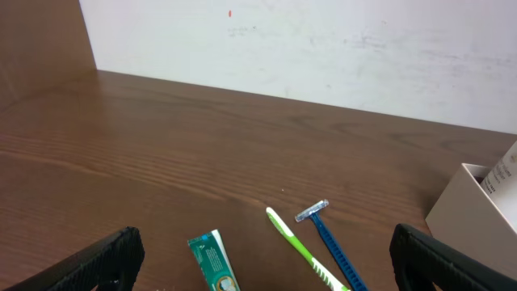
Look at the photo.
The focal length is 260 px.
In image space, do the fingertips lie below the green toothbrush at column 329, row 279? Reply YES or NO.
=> NO
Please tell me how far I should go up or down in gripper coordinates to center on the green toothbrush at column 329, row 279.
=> Down 14.8 centimetres
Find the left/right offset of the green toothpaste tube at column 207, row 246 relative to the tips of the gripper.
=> Left 5.3 centimetres
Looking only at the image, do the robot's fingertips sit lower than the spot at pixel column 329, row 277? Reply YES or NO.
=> NO
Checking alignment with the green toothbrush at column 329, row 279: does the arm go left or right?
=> Right
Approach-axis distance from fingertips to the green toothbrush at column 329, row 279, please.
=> 9.4 centimetres
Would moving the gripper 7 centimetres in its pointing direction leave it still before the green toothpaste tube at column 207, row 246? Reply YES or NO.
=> YES
